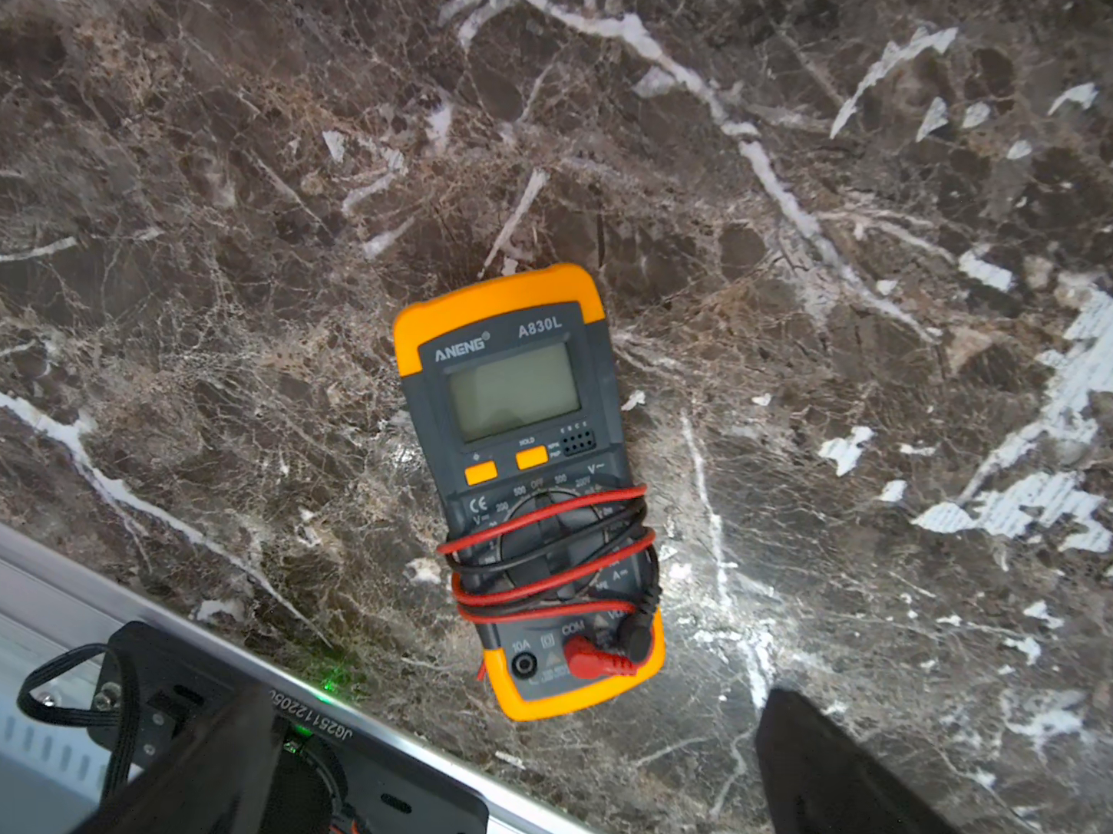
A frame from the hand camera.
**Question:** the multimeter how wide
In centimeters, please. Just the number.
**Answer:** 6.2

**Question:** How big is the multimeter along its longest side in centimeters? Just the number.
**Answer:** 14.1

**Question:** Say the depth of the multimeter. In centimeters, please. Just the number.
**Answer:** 16.7

